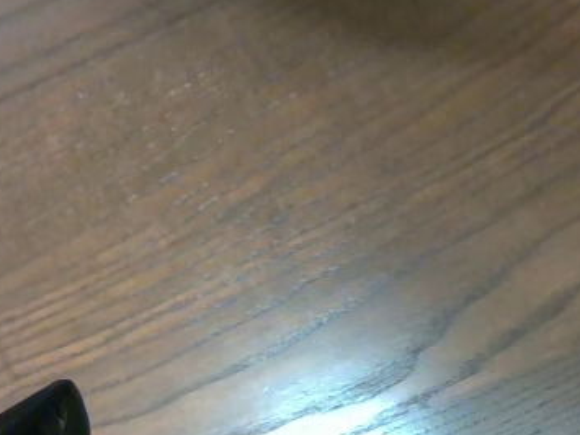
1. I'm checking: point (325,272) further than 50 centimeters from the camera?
no
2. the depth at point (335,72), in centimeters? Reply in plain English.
Measured from the camera, point (335,72) is 21.7 centimeters away.
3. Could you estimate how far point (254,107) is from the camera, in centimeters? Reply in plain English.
Point (254,107) has a depth from the camera of 22.3 centimeters.
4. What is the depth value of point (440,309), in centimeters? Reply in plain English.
From the viewpoint of this photo, point (440,309) is 21.9 centimeters away.
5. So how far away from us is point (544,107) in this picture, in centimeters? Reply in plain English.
In camera coordinates, point (544,107) has a depth of 20.5 centimeters.
